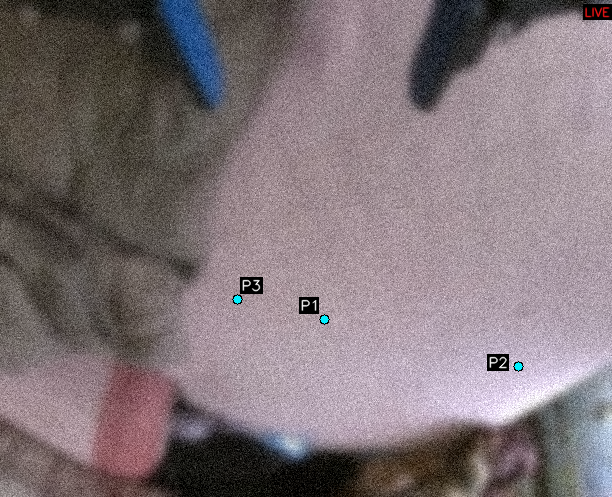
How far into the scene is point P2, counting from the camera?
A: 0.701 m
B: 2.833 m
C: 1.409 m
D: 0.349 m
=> D
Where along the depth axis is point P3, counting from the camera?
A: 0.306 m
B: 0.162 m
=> A
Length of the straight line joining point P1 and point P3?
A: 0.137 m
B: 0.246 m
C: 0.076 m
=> C
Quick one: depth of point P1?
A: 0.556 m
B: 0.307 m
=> B
